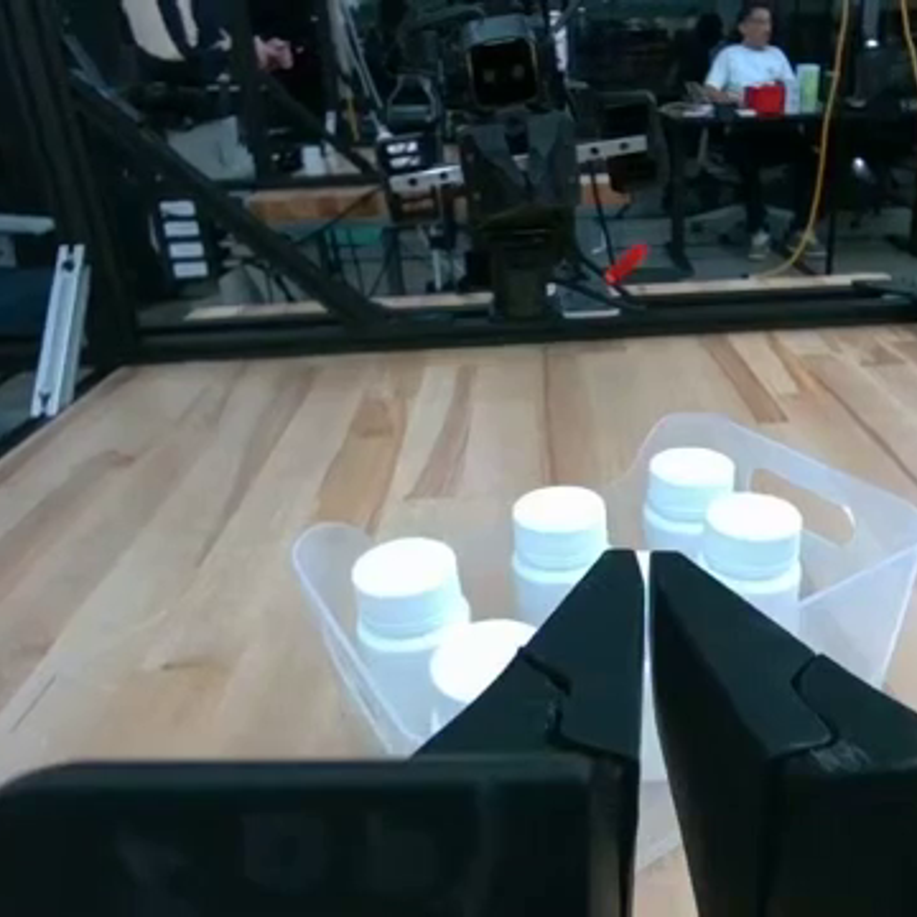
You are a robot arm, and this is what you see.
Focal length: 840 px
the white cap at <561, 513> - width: 3 centimetres
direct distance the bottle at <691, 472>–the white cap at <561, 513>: 6 centimetres
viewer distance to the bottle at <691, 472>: 33 centimetres
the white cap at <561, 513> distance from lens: 32 centimetres
